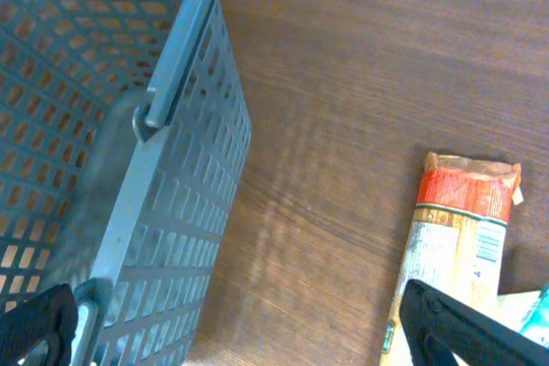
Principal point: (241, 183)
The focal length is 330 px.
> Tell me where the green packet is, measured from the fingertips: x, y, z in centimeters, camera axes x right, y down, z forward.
(27.2, 9.6, 19.8)
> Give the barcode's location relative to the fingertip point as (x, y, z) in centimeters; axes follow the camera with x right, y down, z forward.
(25.3, 1.5, 23.4)
